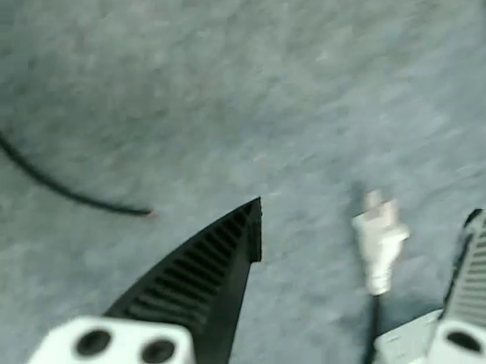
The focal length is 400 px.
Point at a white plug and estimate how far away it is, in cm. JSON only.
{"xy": [381, 236], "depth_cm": 18.4}
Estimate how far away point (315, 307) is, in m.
0.215
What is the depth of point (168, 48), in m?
0.194
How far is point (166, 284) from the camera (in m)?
0.091
